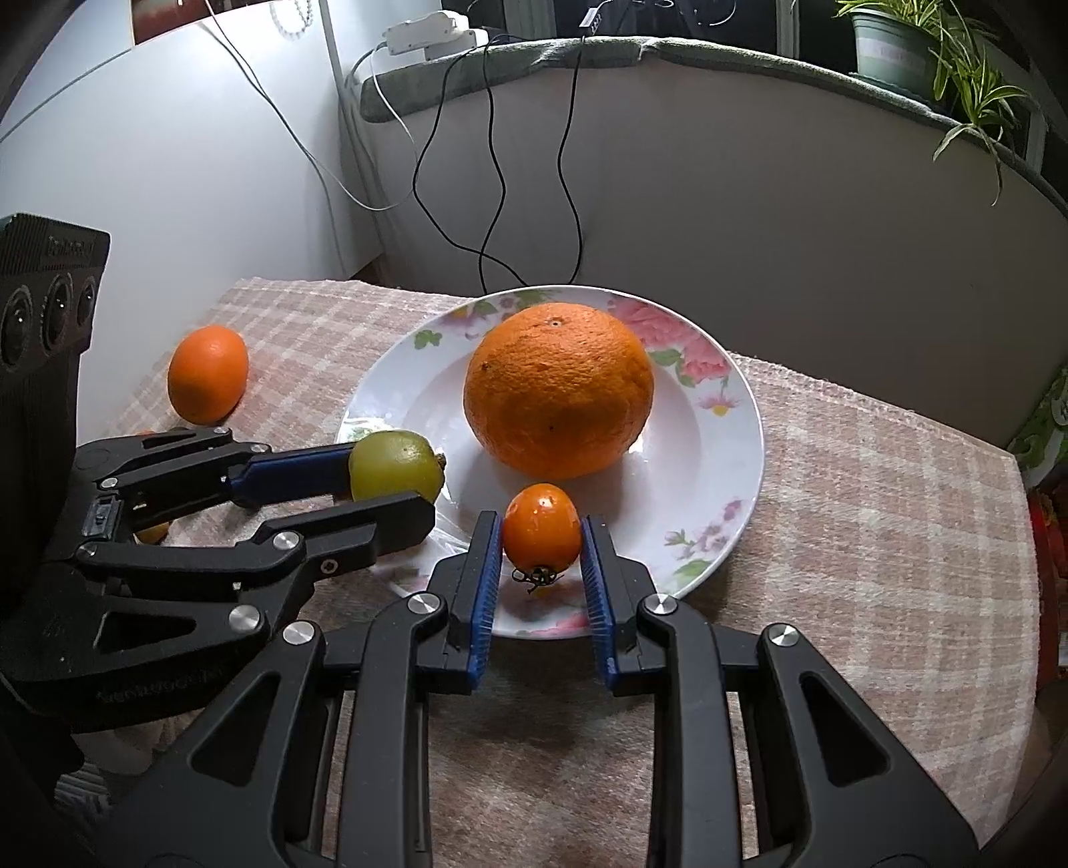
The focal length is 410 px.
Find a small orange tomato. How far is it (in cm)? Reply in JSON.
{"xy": [539, 531], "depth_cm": 11.0}
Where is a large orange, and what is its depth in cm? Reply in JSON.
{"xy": [558, 387], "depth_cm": 13.0}
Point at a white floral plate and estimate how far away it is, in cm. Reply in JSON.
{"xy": [676, 501], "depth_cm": 14.7}
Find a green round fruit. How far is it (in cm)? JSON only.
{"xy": [387, 462], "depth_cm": 12.8}
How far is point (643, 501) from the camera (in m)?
0.156
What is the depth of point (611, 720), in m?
0.111
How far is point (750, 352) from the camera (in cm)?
51.7
